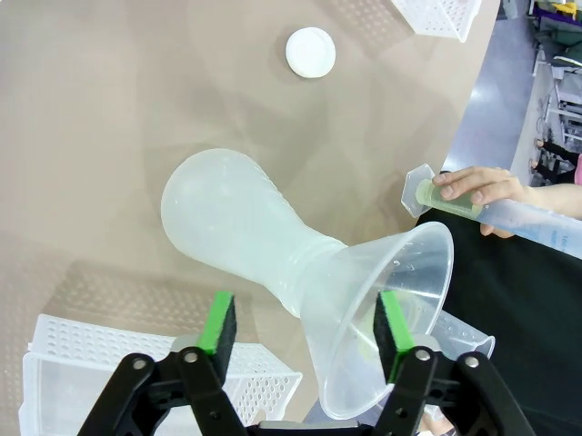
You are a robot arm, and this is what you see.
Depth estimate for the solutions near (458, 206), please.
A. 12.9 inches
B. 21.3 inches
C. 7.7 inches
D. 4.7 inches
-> A
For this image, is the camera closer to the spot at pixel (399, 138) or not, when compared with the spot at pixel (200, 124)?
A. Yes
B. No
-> B
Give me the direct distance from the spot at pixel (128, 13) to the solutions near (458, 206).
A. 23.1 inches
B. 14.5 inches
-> B
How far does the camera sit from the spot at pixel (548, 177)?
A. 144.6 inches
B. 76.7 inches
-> A
